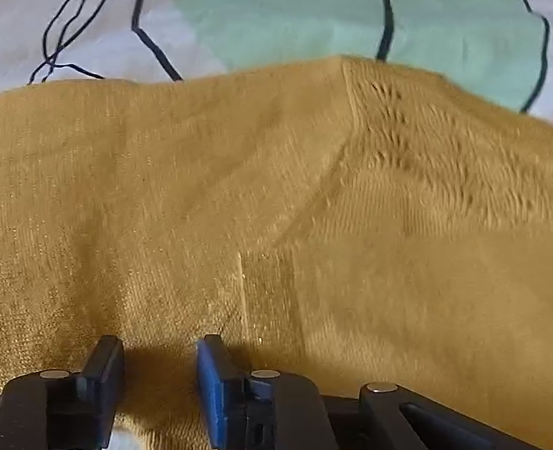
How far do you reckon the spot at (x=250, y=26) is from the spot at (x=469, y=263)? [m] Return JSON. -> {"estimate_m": 0.151}
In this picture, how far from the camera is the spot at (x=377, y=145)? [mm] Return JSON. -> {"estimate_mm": 204}
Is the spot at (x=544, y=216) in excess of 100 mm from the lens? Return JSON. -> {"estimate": true}
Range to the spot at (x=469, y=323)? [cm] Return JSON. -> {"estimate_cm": 16.3}
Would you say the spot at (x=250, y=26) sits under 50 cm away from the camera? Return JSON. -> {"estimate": true}
